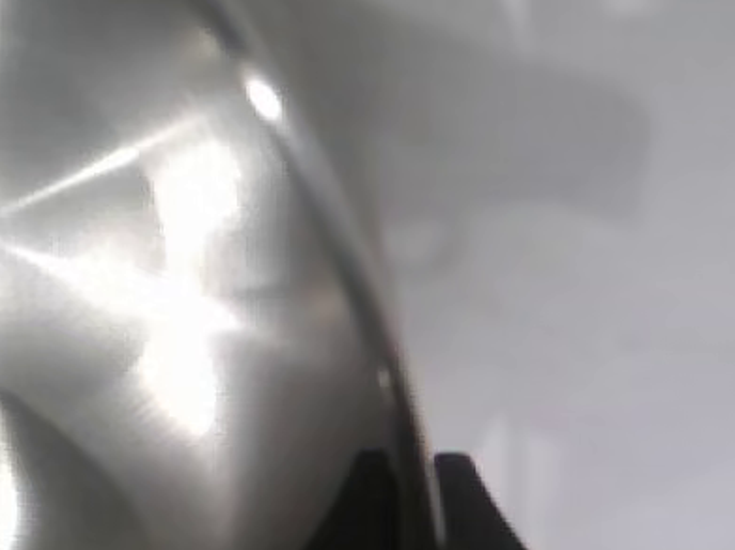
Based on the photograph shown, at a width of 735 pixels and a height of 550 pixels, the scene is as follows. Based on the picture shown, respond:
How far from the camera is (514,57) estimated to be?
0.19 meters

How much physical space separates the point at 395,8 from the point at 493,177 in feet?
0.13

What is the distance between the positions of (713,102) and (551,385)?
0.07m

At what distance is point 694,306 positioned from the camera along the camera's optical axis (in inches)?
7.64

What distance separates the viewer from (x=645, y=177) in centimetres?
18.8

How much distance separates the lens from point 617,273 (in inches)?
7.71

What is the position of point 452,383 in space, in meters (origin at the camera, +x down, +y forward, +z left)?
(0.024, 0.214, -0.019)

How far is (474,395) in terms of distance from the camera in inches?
8.40

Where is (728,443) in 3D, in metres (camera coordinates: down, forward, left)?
(0.036, 0.203, -0.077)

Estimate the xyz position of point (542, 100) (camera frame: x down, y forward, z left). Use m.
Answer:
(-0.034, 0.188, -0.034)

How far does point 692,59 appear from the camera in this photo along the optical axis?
7.01 inches

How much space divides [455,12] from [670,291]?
71mm

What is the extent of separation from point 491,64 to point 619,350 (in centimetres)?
6.6

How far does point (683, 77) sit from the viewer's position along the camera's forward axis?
0.589 ft

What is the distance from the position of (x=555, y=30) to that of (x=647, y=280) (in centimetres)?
5.4

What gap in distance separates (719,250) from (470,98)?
5.8cm

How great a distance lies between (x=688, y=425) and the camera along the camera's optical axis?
0.20m

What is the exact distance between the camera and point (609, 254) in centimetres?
19.5
